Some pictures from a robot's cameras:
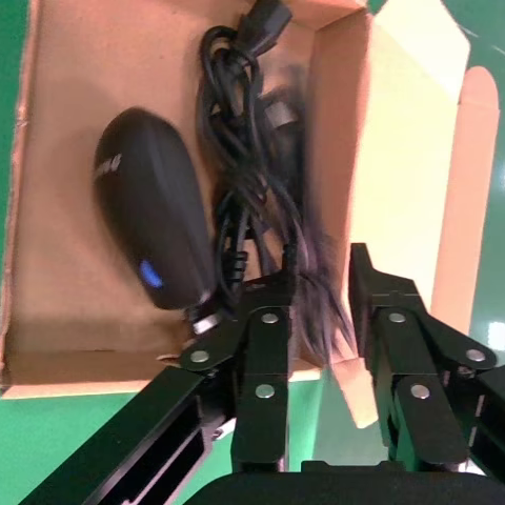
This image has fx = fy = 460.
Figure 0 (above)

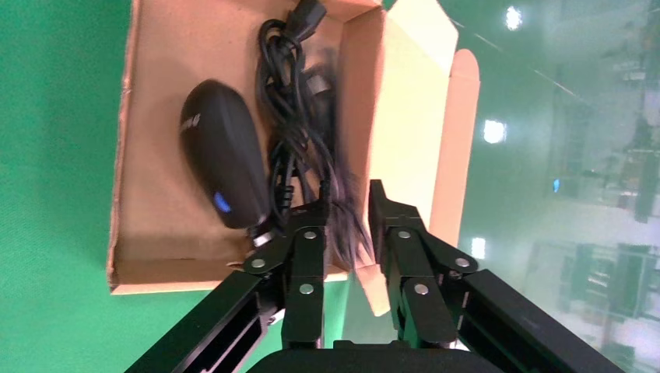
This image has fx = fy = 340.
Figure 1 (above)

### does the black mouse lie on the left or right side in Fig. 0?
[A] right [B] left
B

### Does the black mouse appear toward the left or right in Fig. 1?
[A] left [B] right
A

